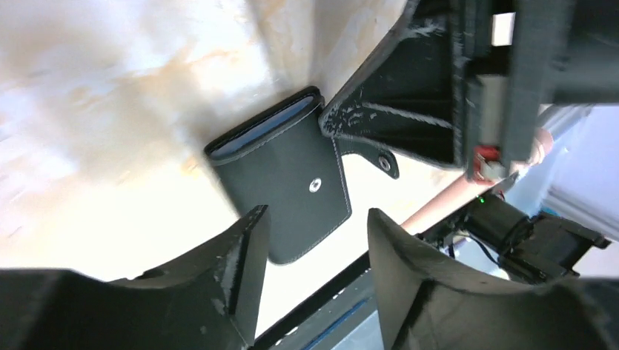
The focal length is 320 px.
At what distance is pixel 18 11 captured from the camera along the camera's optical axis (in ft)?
0.330

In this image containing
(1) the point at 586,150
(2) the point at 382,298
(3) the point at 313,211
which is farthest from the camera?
(1) the point at 586,150

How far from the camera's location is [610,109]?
50.6 cm

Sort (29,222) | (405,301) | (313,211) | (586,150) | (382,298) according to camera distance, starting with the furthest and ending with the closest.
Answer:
(586,150) > (313,211) > (29,222) > (382,298) > (405,301)

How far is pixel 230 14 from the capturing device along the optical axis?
136mm

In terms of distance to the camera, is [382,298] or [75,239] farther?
[75,239]

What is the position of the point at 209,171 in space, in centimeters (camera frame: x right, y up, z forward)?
(-5.4, 0.2, 17.3)

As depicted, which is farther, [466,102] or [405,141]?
[405,141]

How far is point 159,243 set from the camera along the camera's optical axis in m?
0.181

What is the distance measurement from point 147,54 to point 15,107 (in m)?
0.048

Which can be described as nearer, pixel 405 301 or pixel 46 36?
pixel 405 301

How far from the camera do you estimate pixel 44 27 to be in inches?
4.16

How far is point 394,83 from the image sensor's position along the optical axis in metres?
0.140

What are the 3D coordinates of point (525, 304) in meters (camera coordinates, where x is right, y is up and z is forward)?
(0.027, -0.016, 0.038)

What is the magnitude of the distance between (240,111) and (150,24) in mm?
55

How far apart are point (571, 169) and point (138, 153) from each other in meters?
0.752

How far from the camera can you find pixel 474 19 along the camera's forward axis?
9.4 centimetres

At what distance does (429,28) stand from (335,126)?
76 millimetres

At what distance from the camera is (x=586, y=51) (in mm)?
88

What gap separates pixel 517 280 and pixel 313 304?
242 millimetres

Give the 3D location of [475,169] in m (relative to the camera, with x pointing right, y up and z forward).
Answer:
(0.065, 0.002, 0.124)

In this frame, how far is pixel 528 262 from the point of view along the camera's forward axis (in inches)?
13.53

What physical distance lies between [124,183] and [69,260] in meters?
0.048
